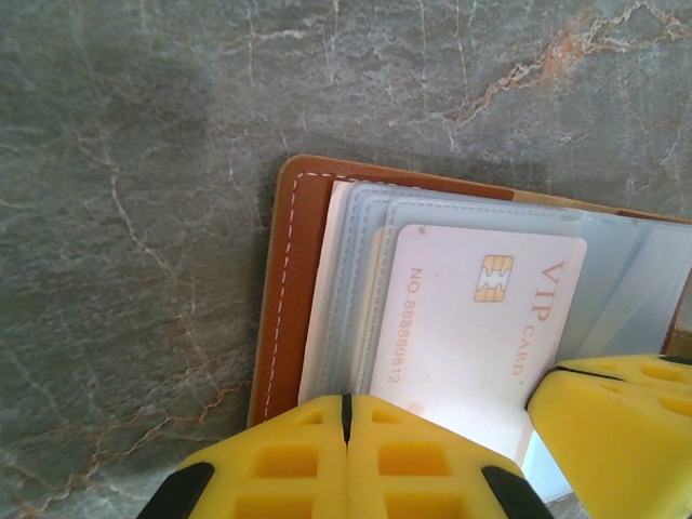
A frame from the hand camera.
Q1. Check which of the spot at pixel (132, 142) and the spot at pixel (480, 89) is farther from the camera.
A1. the spot at pixel (480, 89)

Q2. The spot at pixel (681, 156) or the pale pinkish-white credit card at pixel (476, 314), farther from camera?
A2. the spot at pixel (681, 156)

Q3. I'd like to know the distance between the pale pinkish-white credit card at pixel (476, 314) and the spot at pixel (167, 280). I need it in centimetres.
A3. about 6.8cm

Q4. between the spot at pixel (534, 435) and the spot at pixel (298, 309) which is further from camera
A4. the spot at pixel (534, 435)

Q5. Estimate depth: the spot at pixel (167, 280). I need it in centimetres.
A5. about 7.8cm

Q6. Estimate how far from the lens the spot at pixel (609, 449) is. I need it in centimetres.
A6. about 9.5cm

Q7. Judging from the image, how far is the spot at pixel (480, 89) from the spot at pixel (609, 449)? I need it in centimetres.
A7. about 8.7cm

